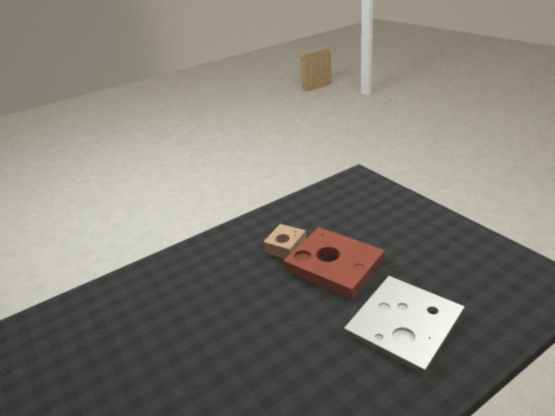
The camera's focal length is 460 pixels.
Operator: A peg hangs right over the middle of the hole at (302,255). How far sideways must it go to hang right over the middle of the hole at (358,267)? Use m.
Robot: ~0.128 m.
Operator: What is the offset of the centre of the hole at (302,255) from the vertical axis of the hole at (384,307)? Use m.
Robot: ~0.216 m.
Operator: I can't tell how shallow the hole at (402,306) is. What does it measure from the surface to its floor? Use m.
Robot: ~0.005 m.
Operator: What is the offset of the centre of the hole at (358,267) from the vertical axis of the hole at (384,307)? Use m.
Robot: ~0.108 m.
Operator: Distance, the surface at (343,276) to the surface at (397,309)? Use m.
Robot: ~0.127 m.
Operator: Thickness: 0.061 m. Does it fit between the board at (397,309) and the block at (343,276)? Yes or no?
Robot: No.
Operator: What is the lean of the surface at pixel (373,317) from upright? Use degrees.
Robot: ~90 degrees.
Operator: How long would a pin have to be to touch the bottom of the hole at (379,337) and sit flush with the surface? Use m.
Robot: ~0.004 m.
